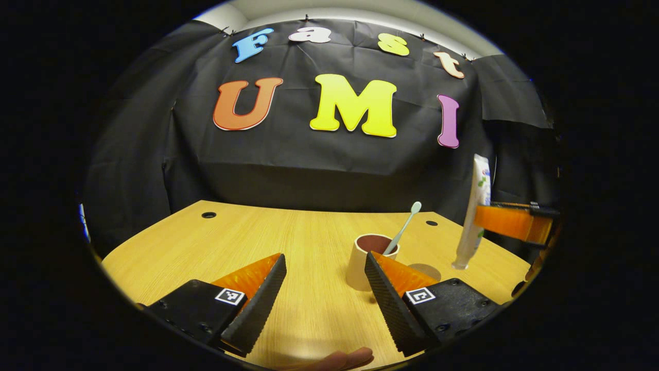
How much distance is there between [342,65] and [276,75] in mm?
275

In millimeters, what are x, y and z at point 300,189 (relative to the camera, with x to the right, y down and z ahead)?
(-91, -1, 568)

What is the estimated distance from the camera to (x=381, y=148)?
562 mm

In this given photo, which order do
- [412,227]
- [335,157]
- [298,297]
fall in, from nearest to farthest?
1. [298,297]
2. [412,227]
3. [335,157]

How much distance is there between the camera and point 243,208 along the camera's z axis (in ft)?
1.676

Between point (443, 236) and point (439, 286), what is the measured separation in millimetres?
458

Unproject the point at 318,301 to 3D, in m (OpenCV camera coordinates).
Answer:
(-0.012, 0.185, 0.187)

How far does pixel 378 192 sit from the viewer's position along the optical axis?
1.956ft

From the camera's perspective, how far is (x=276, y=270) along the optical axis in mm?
112

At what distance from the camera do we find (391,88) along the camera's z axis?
52.3 cm

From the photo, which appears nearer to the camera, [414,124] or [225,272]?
[225,272]

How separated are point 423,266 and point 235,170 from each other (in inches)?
25.28

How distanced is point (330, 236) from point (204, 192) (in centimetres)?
53.8

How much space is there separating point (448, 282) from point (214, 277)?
30.0 cm

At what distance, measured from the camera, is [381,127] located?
551 mm

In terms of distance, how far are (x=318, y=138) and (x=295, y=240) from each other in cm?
38.5

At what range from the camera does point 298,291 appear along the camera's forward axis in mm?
205

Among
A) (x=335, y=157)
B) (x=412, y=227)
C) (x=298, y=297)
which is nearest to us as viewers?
(x=298, y=297)

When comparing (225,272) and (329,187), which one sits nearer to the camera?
(225,272)

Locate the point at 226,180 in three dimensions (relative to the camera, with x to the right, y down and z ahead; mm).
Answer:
(-370, -40, 524)

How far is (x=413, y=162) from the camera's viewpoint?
57.4cm

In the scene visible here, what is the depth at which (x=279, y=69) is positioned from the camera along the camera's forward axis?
0.487 meters
